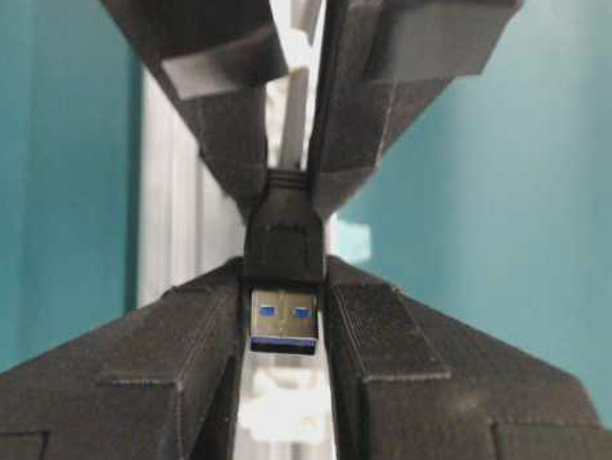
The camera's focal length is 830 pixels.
the point at <149, 103> depth (from camera):
0.275m
the point at <453, 132> depth (from camera):
0.286m
the point at <599, 21> depth (from camera):
0.293m
